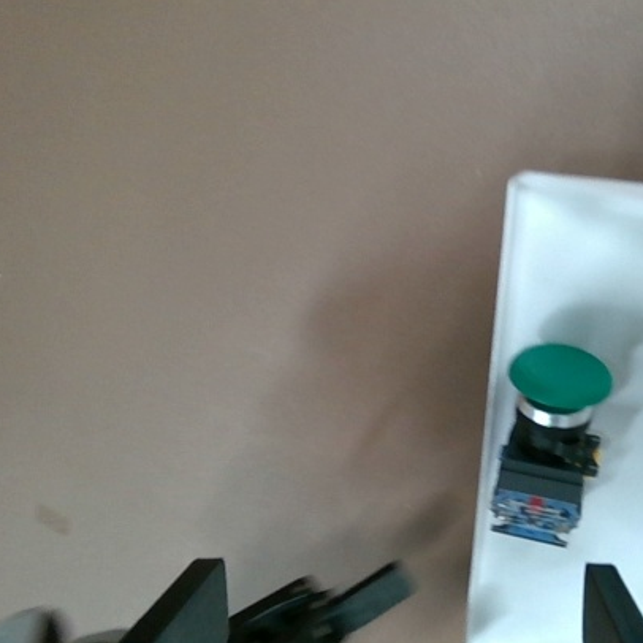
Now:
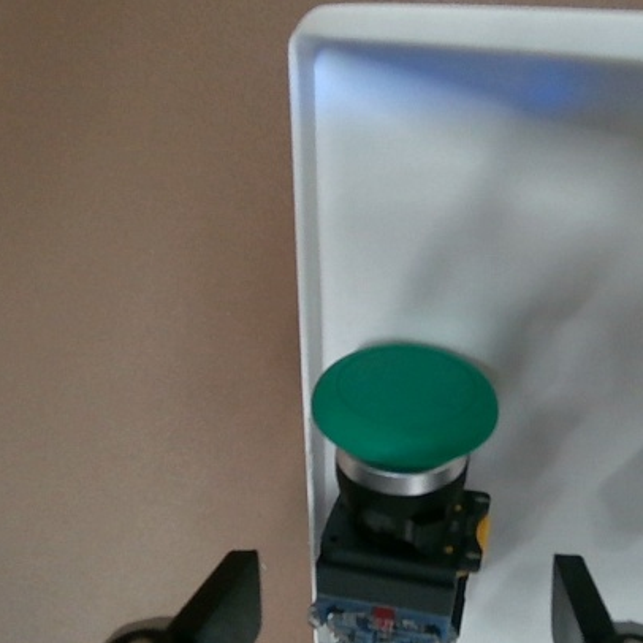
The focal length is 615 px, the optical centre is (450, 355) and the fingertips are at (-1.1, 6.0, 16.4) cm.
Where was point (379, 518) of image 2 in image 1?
[541, 440]
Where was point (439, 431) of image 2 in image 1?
[580, 390]
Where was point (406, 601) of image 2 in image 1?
[552, 493]
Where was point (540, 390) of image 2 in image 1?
[638, 377]
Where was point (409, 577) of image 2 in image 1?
[555, 479]
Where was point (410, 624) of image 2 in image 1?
[552, 509]
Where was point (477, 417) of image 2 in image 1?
[601, 385]
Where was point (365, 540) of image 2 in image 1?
[528, 456]
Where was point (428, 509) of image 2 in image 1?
[570, 437]
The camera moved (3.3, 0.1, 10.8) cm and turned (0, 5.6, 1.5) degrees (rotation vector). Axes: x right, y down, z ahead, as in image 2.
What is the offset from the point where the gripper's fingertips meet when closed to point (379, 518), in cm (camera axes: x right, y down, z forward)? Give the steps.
Match in image 1: (541, 440)
Lens distortion: small
With the camera's turn undone = (541, 440) rotated by (0, -5.6, -1.5) degrees = (482, 438)
Shift in x = 482 − 379 = 103 px
Pixels from centre = 482 − 450 = 32 px
Depth = (focal length × move right − pixels from centre × move ahead) / shift = (615 × 3.3 − 32 × 10.8) / 103 = (2029.5 − 345.6) / 103 = 1683.9 / 103 = 16.3 cm
Right of the camera = (x − centre x) × depth / focal length = (379 − 450) × 16.3 / 615 = -1.9 cm
Down from the camera = (y − centre y) × depth / focal length = (518 − 355) × 16.3 / 615 = 4.3 cm
From the fingertips = (right, down, depth) − fingertips = (-1.9, 4.3, 16.3) − (-1.1, 6.0, 16.4) = (-0.8, -1.7, -0.1) cm
Between the fingers? maybe
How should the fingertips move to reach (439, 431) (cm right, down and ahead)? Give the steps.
Match in image 1: (580, 390)
Lens distortion: small
With the camera's turn undone = (580, 390) rotated by (0, -5.6, -1.5) degrees = (519, 387)
Shift in x = 519 − 439 = 80 px
Pixels from centre = 519 − 450 = 69 px
Depth = (focal length × move right − pixels from centre × move ahead) / shift = (615 × 3.3 − 69 × 10.8) / 80 = (2029.5 − 745.2) / 80 = 1284.3 / 80 = 16.1 cm
Right of the camera = (x − centre x) × depth / focal length = (439 − 450) × 16.1 / 615 = -0.3 cm
Down from the camera = (y − centre y) × depth / focal length = (431 − 355) × 16.1 / 615 = 2.0 cm
From the fingertips = (right, down, depth) − fingertips = (-0.3, 2.0, 16.1) − (-1.1, 6.0, 16.4) = (0.8, -4.0, -0.3) cm
Between the fingers? no
